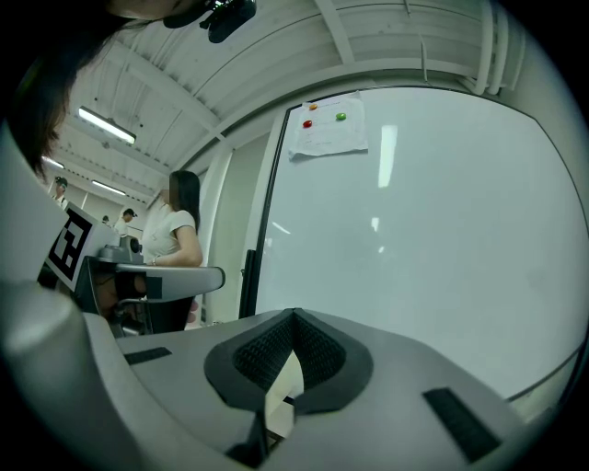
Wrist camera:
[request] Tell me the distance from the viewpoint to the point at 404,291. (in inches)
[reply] 6.9 in
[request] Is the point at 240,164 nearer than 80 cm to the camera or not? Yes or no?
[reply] no
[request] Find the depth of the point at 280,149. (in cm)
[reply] 38.2 cm
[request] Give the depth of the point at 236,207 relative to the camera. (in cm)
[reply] 124.7 cm
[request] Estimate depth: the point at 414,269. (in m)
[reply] 0.176 m
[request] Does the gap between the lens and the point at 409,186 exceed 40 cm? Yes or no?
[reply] no
